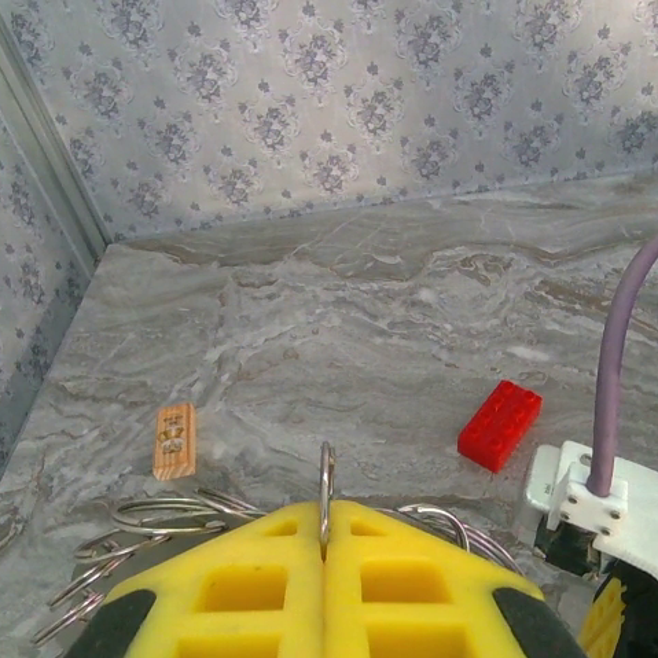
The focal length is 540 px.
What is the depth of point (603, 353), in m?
0.183
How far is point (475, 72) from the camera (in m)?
0.561
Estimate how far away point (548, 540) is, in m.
0.205
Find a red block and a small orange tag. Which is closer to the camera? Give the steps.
Red block: at (499, 425), depth ≈ 37.2 cm
Small orange tag: at (173, 440), depth ≈ 41.6 cm
Depths: 37.2 < 41.6
Closer to the camera: red block
